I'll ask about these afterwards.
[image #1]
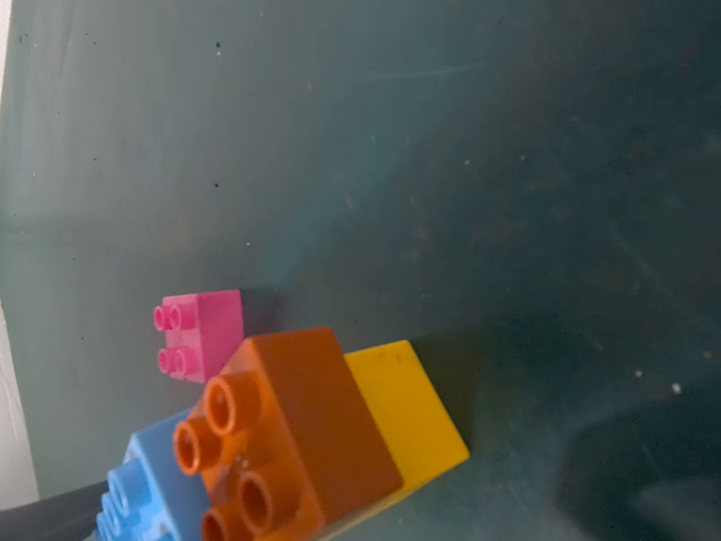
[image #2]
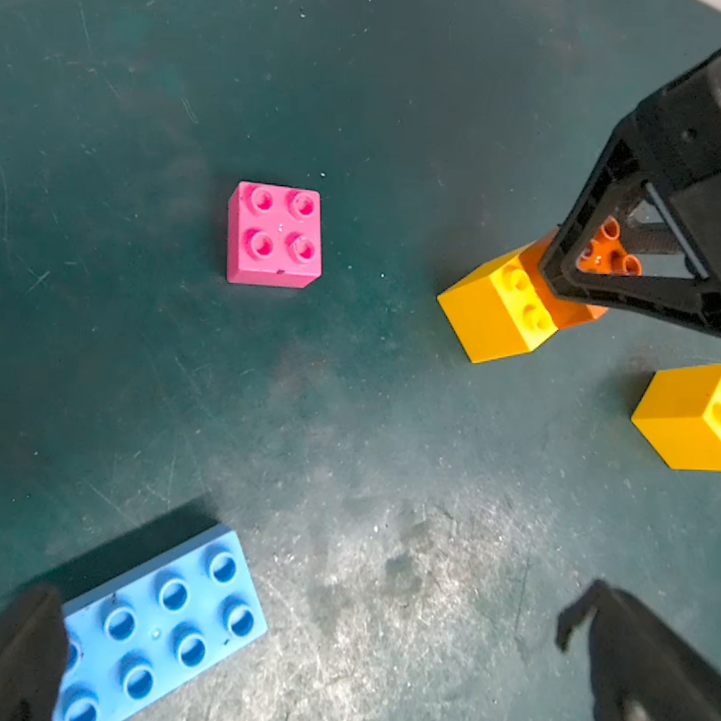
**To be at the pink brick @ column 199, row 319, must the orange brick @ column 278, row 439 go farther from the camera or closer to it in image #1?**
farther

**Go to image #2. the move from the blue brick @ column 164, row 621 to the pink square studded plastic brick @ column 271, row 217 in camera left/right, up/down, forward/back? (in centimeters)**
2.8 cm right, 11.6 cm up, 4.0 cm forward

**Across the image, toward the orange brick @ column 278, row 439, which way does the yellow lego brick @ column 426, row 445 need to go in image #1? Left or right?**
left

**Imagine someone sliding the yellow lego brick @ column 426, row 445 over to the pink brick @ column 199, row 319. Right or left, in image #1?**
left

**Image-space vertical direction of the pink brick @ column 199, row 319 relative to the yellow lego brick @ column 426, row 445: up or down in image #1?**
up

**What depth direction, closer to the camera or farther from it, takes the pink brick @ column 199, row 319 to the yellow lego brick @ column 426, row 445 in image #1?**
closer

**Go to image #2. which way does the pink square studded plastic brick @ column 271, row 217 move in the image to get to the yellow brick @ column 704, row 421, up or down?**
down

